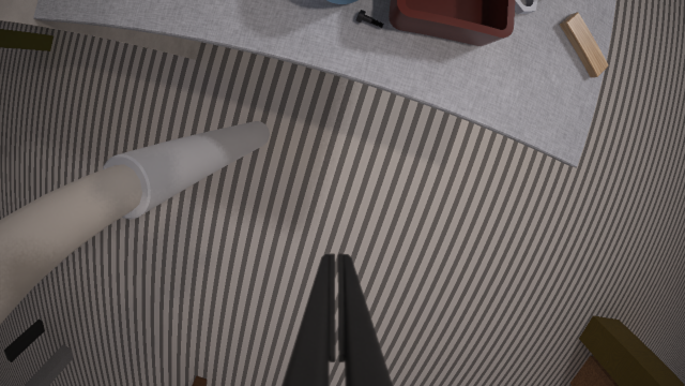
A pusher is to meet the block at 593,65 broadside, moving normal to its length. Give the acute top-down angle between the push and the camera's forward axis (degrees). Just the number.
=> 49
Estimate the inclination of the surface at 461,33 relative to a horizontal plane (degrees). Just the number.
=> 90
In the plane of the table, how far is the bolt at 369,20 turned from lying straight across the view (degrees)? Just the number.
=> 24
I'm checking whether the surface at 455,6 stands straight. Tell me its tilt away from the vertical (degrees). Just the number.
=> 90
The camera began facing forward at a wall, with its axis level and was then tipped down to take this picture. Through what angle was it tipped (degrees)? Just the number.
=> 75
